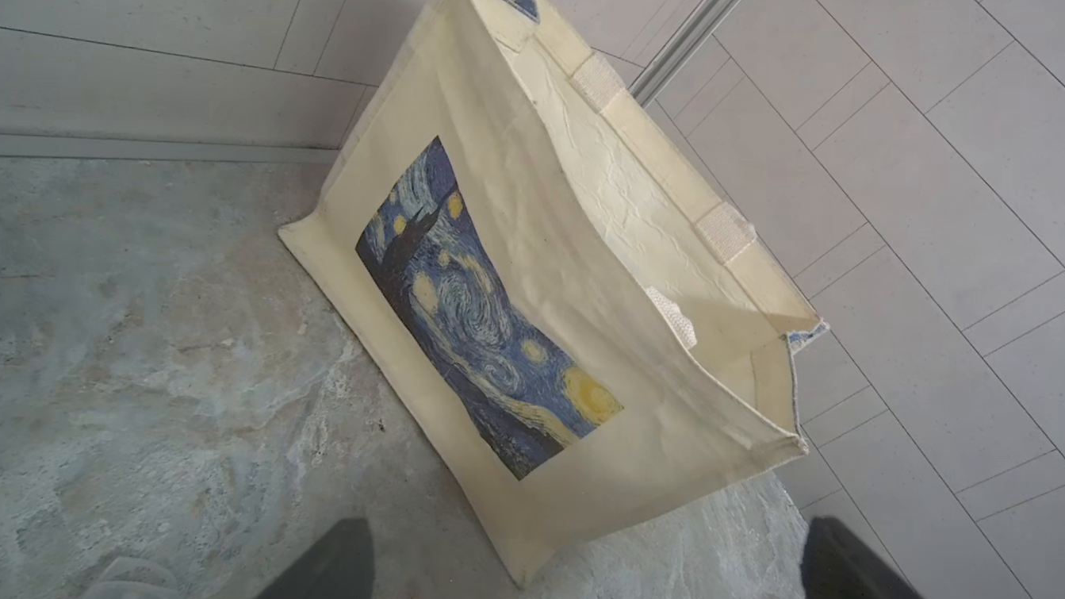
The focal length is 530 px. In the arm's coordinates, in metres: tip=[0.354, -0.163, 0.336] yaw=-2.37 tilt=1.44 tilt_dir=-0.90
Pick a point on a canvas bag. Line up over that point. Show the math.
Canvas bag: at (574, 309)
Going straight down, the gripper lands: below the image
Offset right in the image ≈ 0.067 m
Offset up in the image ≈ 0.183 m
Image right, in the arm's axes = (cos(yaw), sin(yaw)) = (cos(-2.37), sin(-2.37)) = (-0.717, -0.697)
Image up, in the arm's axes = (-sin(yaw), cos(yaw)) = (0.697, -0.717)
Move = offset right * image right + offset up * image up = 0.067 * (-0.717, -0.697) + 0.183 * (0.697, -0.717) = (0.080, -0.178) m
Target = tip + move = (0.354, -0.163) + (0.080, -0.178) = (0.434, -0.341) m
Length of the move = sqrt(0.080^2 + (-0.178)^2) = 0.195 m
Lined up to begin with (within 0.02 m)? 0.195 >= 0.02, so no
